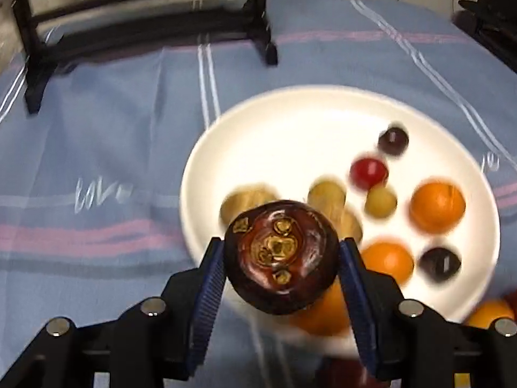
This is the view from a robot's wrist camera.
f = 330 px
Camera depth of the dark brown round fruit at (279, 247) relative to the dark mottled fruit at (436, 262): closer.
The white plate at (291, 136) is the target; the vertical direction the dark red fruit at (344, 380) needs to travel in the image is up.
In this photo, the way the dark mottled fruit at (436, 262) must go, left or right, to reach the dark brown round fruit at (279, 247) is left.
